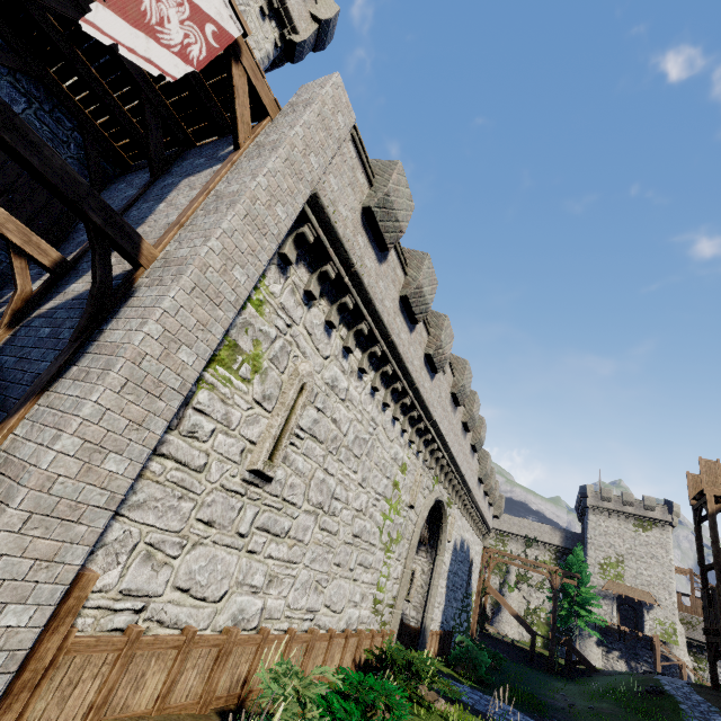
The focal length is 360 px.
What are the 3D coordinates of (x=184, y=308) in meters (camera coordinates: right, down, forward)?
(-2.31, -0.69, 4.73)

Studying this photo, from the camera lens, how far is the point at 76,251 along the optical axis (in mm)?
7258

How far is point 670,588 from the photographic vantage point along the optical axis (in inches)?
1821

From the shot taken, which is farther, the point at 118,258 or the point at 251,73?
the point at 251,73

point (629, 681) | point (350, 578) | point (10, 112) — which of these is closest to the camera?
point (10, 112)

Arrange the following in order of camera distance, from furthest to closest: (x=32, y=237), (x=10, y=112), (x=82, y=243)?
1. (x=82, y=243)
2. (x=32, y=237)
3. (x=10, y=112)

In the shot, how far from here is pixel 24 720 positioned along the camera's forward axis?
147 inches

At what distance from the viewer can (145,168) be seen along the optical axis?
9078 millimetres

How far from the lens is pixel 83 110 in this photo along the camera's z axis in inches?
353

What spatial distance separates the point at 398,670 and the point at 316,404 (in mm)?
7929

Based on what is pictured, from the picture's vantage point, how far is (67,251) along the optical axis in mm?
7512

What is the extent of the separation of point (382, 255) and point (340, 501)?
21.8ft

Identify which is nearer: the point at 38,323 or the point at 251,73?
the point at 38,323

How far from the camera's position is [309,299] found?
307 inches

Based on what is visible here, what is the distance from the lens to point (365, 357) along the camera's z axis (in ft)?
32.6

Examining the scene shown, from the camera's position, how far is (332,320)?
8297 mm

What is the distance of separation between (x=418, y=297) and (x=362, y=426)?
4.23 metres

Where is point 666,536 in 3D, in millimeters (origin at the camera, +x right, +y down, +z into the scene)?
(41733, 24056, 49188)

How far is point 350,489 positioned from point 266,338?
5297 millimetres

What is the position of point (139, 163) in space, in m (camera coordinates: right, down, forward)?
(-5.95, -5.29, 9.70)

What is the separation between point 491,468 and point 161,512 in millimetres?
25009

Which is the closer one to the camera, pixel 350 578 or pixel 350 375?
pixel 350 375

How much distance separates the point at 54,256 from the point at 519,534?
67.0 metres
